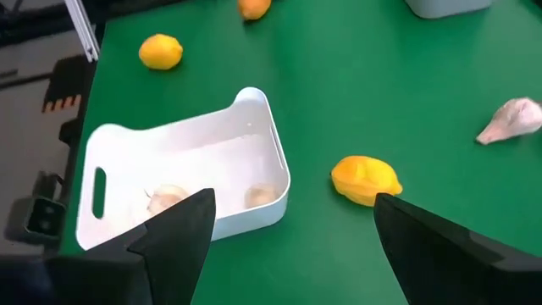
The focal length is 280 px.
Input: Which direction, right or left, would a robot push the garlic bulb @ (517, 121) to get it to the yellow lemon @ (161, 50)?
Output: left
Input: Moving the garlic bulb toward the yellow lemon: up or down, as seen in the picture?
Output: up
